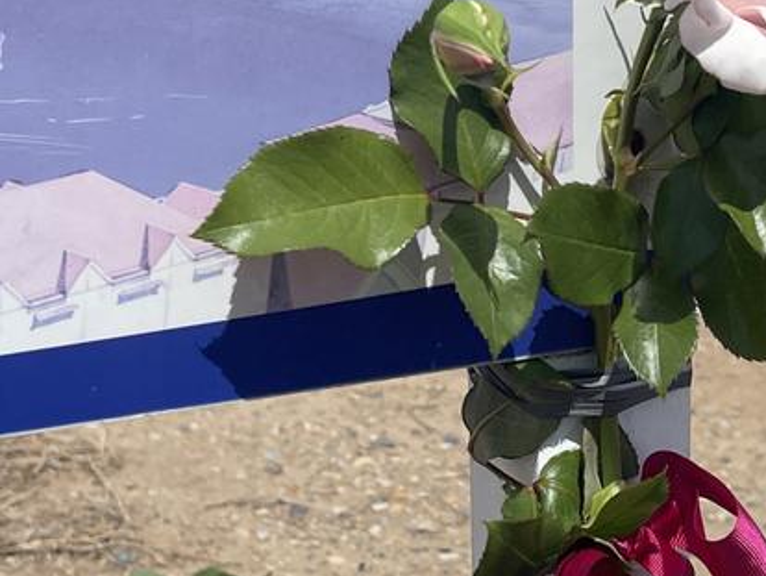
the green leaf at x=322, y=199 broader than 7cm
Write 1 for yes and 0 for no.
0

Let me know the length of the green leaf at x=322, y=199. (in cm) Number only.
6.8

